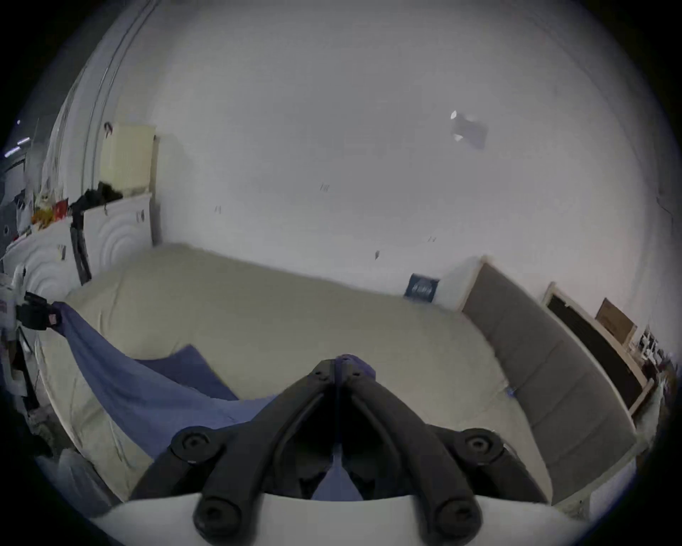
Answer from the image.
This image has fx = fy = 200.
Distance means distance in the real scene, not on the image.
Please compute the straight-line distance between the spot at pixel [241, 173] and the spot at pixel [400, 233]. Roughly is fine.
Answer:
Approximately 37 in.
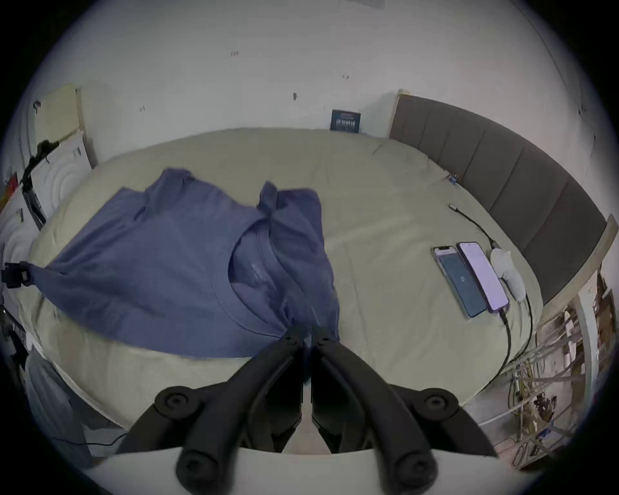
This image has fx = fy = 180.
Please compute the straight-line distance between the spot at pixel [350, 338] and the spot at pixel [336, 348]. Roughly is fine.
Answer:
Approximately 5 in.
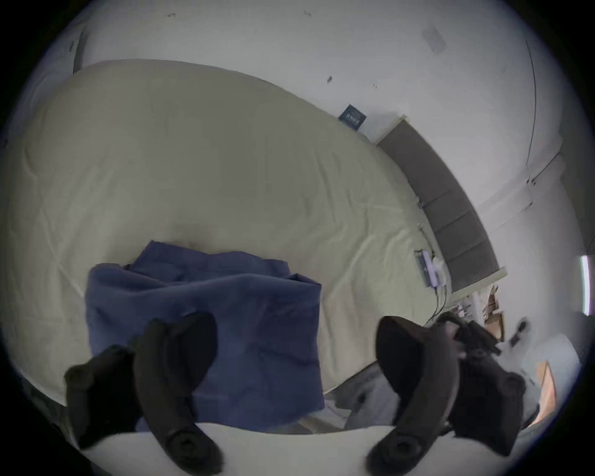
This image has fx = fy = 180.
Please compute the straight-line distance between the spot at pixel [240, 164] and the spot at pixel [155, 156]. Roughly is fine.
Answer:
Approximately 6 in.
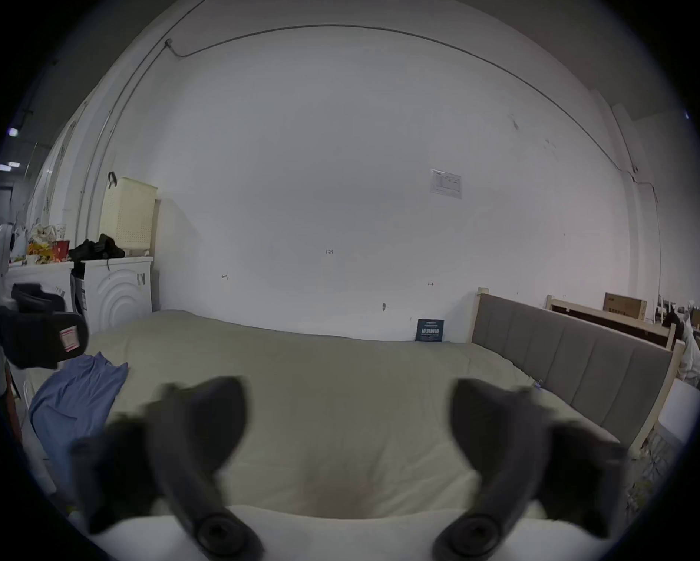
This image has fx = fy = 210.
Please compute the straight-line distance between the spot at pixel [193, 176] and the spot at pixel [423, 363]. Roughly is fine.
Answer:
Approximately 71 in.
